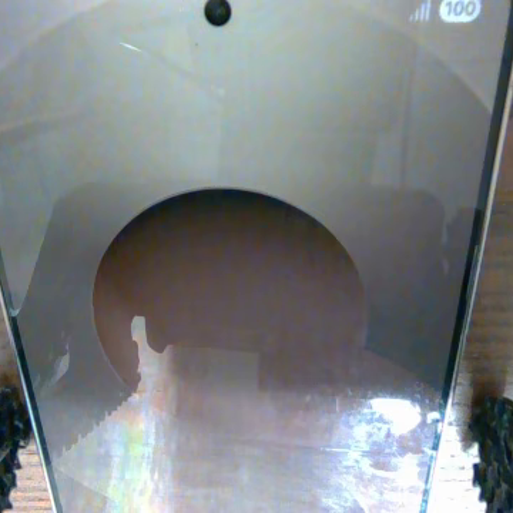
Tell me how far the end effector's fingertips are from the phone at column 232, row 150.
The gap is 56mm.
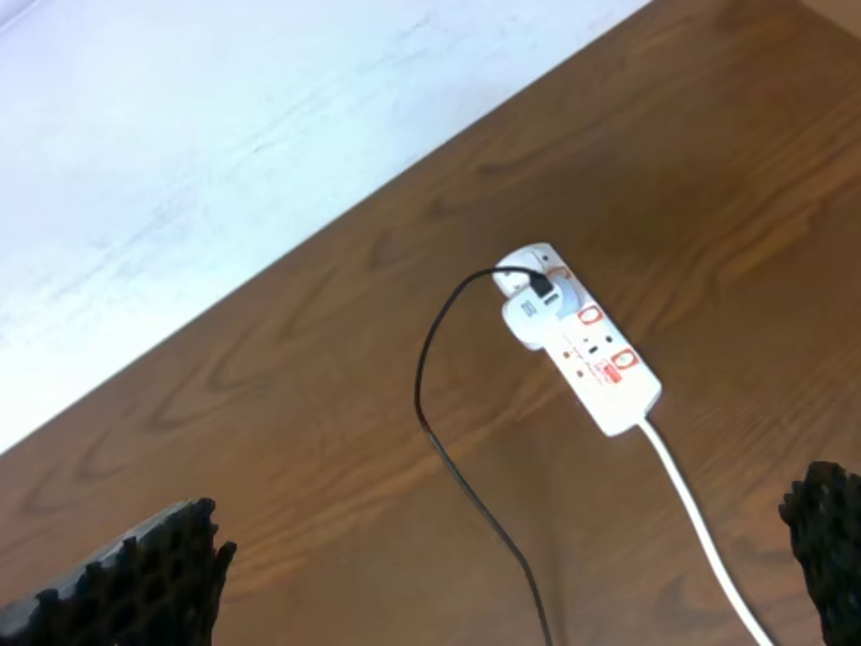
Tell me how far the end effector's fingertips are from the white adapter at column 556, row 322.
The gap is 436mm.
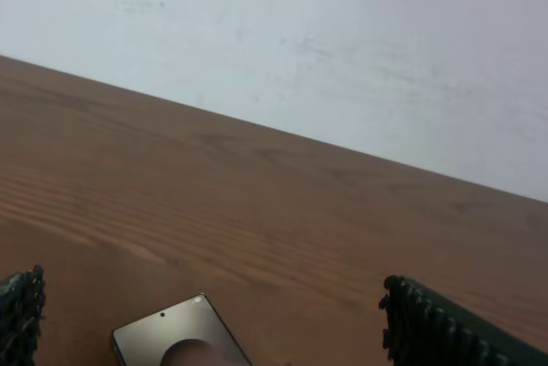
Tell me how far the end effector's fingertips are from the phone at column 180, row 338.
The gap is 180mm.
